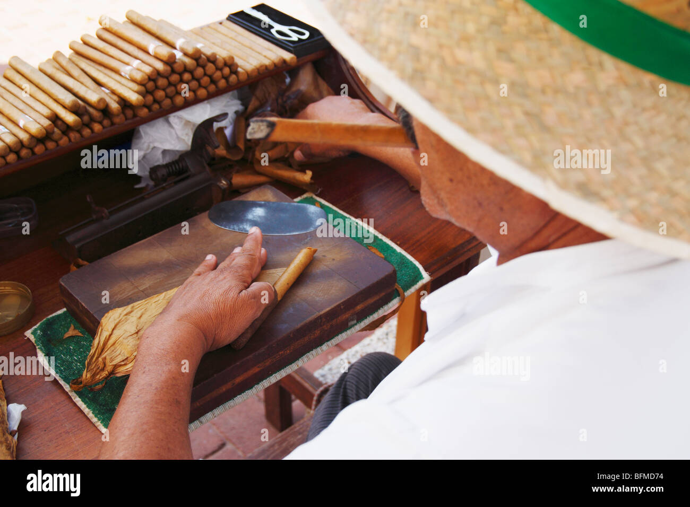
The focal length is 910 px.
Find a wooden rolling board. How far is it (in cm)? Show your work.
Pixel: (286, 326)
Edge pixels: (60, 290), (388, 298)
Size in the image = √((388 − 60)² + (298 − 290)²) = 328 px
Physical size ≈ 42.8 cm
Depth = focal length × physical size / size in the image = 910 × 42.8 / 328 = 118.7 cm
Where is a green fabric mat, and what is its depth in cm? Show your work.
Pixel: (117, 386)
Edge pixels: (55, 375), (414, 262)
Size in the image = √((414 − 55)² + (375 − 262)²) = 376 px
Physical size ≈ 47.8 cm
Depth = focal length × physical size / size in the image = 910 × 47.8 / 376 = 115.7 cm
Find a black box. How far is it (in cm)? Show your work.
Pixel: (286, 21)
Edge pixels: (232, 13), (326, 47)
Size in the image = √((326 − 232)² + (47 − 13)²) = 100 px
Physical size ≈ 16.2 cm
Depth = focal length × physical size / size in the image = 910 × 16.2 / 100 = 147.4 cm
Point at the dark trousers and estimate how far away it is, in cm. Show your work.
Pixel: (352, 387)
Edge pixels: (306, 438), (389, 353)
Size in the image = √((389 − 306)² + (438 − 353)²) = 119 px
Physical size ≈ 16.2 cm
Depth = focal length × physical size / size in the image = 910 × 16.2 / 119 = 123.9 cm
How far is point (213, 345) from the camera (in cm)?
109.6
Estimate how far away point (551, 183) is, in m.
0.784
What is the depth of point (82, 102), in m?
1.237
